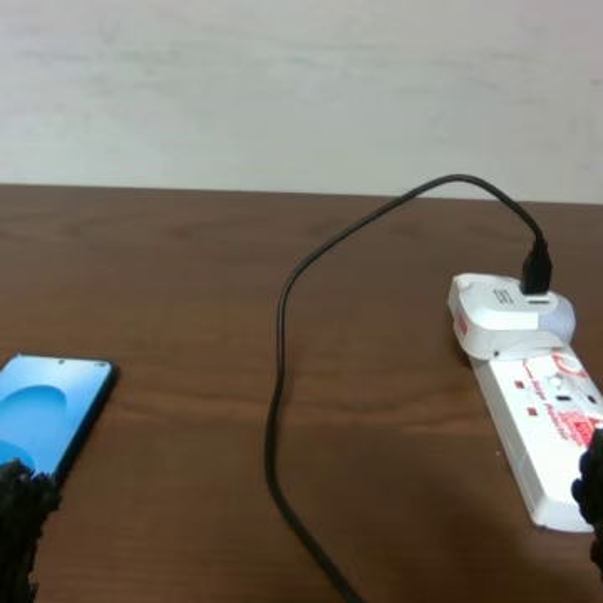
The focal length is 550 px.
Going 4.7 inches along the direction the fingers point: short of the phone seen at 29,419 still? yep
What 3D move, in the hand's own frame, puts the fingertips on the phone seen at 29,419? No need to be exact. left: 16 centimetres, down: 13 centimetres, forward: 19 centimetres
